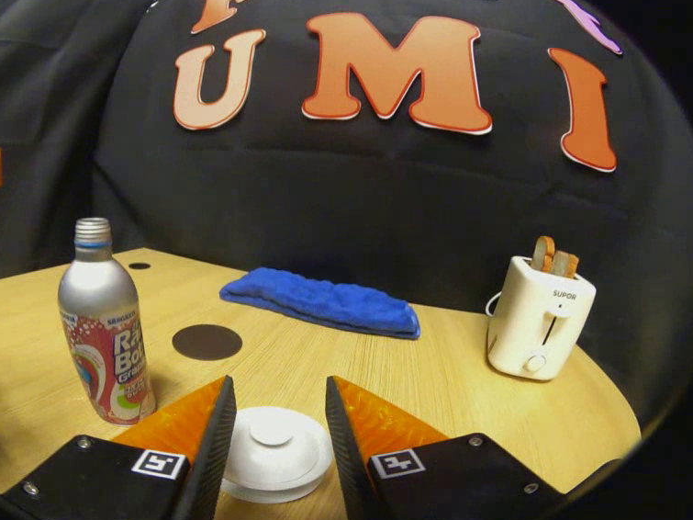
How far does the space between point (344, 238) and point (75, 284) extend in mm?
513

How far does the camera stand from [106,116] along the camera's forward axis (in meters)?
0.649

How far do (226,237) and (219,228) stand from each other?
3.2 cm

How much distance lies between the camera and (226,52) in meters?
0.535

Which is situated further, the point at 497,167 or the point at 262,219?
the point at 262,219

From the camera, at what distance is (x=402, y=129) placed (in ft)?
1.655

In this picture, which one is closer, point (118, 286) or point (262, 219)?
point (118, 286)

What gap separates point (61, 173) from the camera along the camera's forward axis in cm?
52.4

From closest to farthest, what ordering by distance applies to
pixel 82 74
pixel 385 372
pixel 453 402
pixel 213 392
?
pixel 213 392 → pixel 453 402 → pixel 385 372 → pixel 82 74

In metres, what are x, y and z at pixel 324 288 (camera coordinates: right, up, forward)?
(-0.042, -0.065, 0.576)

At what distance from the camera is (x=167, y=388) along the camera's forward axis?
0.778 feet

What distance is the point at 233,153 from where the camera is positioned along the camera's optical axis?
605 millimetres

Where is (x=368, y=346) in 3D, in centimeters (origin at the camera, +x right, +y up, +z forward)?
(3.8, -14.7, 42.6)

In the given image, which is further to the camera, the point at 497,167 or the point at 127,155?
the point at 127,155

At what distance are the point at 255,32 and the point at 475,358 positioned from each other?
922 millimetres

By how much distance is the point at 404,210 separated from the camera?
0.556 metres

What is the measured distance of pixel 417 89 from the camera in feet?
1.524

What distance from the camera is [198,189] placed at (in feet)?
2.136

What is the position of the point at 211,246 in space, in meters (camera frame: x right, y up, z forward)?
(-0.340, 0.038, 0.686)

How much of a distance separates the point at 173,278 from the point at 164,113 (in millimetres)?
551

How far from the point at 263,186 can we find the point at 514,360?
60.8 centimetres

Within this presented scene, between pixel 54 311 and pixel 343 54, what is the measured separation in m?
0.785

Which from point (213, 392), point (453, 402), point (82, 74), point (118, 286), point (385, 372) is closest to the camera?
point (213, 392)
